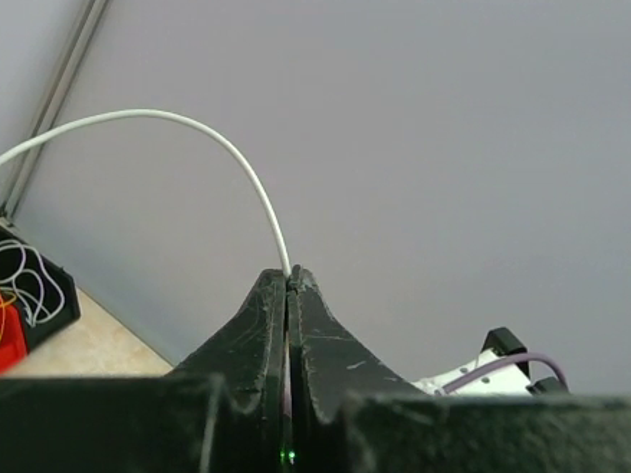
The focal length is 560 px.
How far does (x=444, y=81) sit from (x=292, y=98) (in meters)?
0.22

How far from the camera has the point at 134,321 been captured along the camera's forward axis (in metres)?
0.95

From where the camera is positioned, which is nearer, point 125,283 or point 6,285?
point 6,285

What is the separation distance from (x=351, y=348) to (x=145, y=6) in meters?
0.90

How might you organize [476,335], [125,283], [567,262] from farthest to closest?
[125,283] → [476,335] → [567,262]

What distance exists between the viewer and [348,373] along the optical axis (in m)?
0.08

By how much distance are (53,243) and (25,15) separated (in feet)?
1.37

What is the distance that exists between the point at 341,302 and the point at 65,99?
58.6 centimetres

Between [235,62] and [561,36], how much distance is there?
45.3 centimetres

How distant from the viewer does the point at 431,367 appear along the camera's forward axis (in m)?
0.86

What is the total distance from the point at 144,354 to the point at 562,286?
630 millimetres

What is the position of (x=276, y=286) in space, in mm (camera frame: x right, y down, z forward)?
(-9, 11, 128)

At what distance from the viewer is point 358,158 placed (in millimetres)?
820

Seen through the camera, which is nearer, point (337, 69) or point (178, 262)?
point (337, 69)

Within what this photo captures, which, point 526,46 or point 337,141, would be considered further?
point 337,141

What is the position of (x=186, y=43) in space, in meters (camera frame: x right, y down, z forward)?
(-0.203, -0.302, 0.857)

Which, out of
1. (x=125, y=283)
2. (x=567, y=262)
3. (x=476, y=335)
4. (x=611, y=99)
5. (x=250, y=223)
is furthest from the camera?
(x=125, y=283)

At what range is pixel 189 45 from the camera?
0.86m

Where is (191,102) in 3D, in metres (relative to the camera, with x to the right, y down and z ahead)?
(-0.197, -0.213, 0.876)

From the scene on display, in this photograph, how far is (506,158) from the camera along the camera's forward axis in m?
0.76

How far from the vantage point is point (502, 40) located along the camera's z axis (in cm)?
73.1

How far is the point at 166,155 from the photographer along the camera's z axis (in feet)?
2.99

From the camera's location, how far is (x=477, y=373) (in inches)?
18.55
